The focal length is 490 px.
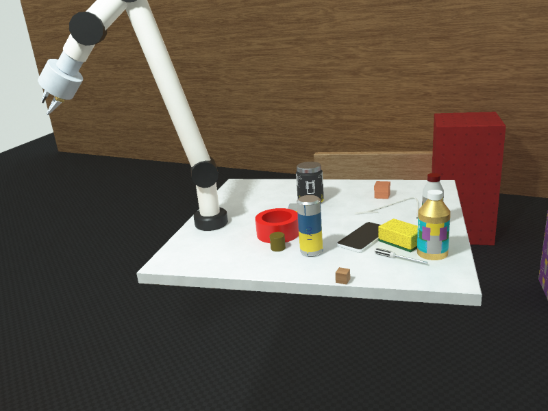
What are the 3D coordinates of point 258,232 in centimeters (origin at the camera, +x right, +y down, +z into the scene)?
(-3.8, 6.7, 122.6)

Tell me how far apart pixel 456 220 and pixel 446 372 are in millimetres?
895

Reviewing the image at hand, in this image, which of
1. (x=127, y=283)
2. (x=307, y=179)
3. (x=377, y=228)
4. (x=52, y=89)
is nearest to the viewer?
(x=52, y=89)

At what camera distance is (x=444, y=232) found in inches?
41.25

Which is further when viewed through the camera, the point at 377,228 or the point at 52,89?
the point at 377,228

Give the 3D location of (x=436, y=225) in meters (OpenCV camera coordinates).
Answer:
(0.342, 0.041, 1.038)

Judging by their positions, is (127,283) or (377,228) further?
(127,283)

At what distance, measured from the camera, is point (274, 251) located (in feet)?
3.83

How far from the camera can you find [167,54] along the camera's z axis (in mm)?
1163

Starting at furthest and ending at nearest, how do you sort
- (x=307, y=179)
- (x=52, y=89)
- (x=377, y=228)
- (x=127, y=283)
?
(x=127, y=283), (x=307, y=179), (x=377, y=228), (x=52, y=89)

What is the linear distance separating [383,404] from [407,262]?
0.91 metres

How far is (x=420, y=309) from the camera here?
2267mm

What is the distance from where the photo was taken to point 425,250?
107.2 centimetres

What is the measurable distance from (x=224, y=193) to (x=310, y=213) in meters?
0.54

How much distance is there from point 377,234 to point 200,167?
0.47 m

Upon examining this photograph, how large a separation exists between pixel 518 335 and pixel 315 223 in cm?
141.3

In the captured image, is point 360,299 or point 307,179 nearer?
point 307,179

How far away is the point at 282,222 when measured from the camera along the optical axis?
3.939 feet

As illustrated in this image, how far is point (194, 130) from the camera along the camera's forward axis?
1.23 metres

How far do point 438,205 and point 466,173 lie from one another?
69.46 inches

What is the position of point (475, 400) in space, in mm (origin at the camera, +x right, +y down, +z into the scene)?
(711, 687, 1744)

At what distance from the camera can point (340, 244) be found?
1158mm

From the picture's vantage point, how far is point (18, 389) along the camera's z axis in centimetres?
198.9
